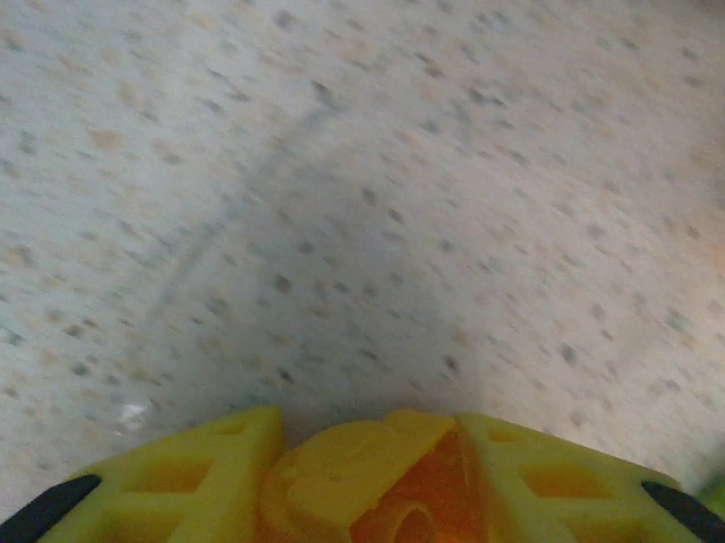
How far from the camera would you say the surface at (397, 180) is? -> Close to 9.3 cm.
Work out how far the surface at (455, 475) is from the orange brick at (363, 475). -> I get 2.2 cm.
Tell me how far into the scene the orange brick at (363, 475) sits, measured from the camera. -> It's roughly 7.2 cm from the lens.
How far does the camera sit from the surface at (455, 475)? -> It's roughly 8.4 cm from the lens.
